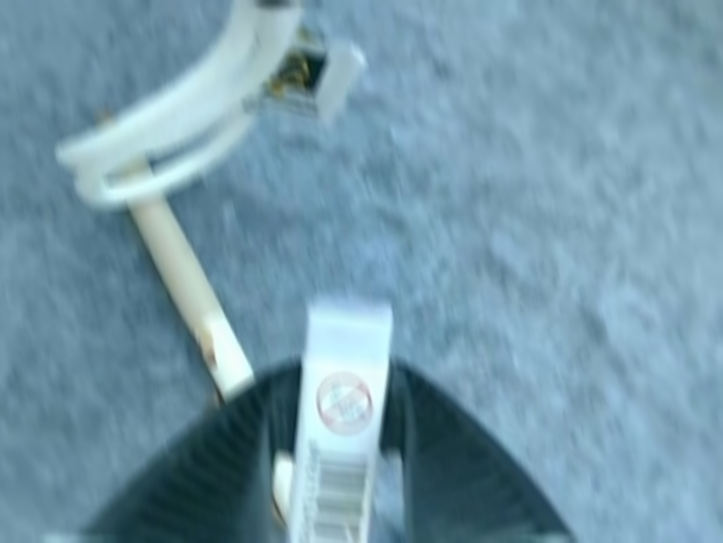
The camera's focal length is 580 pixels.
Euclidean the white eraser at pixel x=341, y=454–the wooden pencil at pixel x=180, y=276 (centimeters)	8.1
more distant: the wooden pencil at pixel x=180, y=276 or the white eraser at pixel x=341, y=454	wooden pencil
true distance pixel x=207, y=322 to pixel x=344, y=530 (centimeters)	7.5
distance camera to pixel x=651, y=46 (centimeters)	16.9
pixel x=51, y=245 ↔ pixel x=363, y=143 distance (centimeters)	9.7
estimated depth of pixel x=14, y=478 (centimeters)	17.3
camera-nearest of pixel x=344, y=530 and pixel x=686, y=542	pixel x=344, y=530
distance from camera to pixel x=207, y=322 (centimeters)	16.3
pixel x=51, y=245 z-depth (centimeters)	17.4
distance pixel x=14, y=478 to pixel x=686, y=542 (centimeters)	19.4
